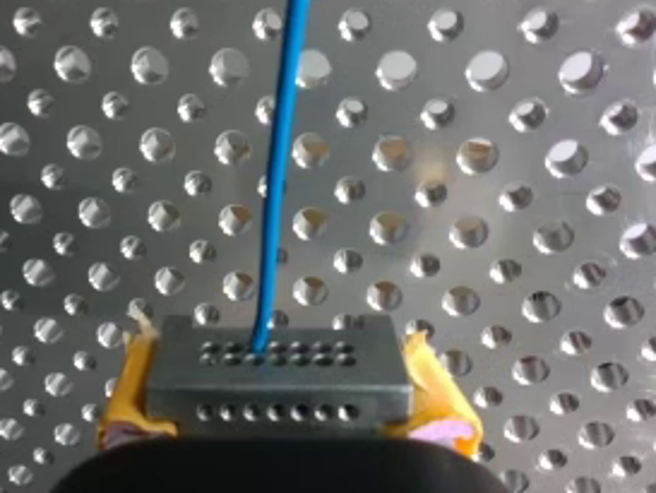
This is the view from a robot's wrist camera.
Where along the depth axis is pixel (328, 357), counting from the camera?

Roughly 4.2 inches from the viewpoint.

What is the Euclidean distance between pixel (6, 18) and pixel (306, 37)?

Estimated: 2.9 inches.

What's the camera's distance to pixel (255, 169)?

Roughly 7.3 inches.

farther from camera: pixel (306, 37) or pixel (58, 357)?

Pixel (58, 357) is farther.

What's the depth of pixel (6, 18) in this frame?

Roughly 6.8 inches from the viewpoint.

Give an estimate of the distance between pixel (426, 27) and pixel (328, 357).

Best guess: 3.6 inches.

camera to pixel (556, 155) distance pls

Estimated at 7.1 inches.

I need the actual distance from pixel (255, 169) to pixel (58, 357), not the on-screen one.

Close to 3.6 inches.

